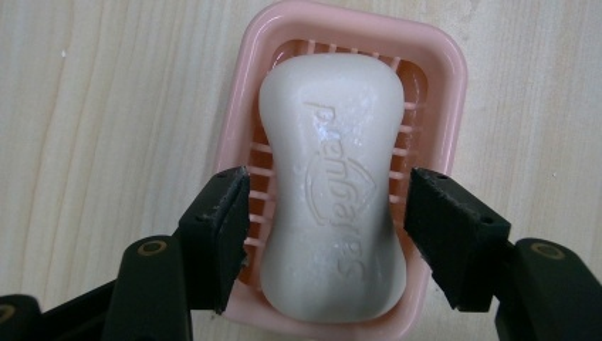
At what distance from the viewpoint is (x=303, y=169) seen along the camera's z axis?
0.101m

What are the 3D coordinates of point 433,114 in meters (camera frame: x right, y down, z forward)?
(0.052, -0.022, 0.120)

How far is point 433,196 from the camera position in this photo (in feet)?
0.274

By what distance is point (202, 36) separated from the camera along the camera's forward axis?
0.147 meters

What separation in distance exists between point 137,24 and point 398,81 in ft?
0.420

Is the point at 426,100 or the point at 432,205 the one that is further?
the point at 426,100

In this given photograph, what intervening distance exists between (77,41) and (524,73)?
8.42 inches

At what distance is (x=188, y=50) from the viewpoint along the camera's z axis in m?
0.147

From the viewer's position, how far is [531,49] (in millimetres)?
143

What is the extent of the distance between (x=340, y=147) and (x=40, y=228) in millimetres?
151

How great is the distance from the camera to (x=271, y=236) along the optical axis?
0.313 ft

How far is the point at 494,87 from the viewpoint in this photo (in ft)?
0.471

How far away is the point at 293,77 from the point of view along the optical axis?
0.102 metres

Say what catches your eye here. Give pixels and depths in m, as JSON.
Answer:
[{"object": "pink soap dish", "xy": [446, 93], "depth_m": 0.117}]

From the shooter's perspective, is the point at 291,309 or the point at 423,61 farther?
the point at 423,61

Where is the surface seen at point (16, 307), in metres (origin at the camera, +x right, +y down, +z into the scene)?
(-0.050, 0.024, 0.054)

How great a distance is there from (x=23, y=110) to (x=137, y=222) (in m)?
0.078

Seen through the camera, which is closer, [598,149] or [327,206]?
[327,206]
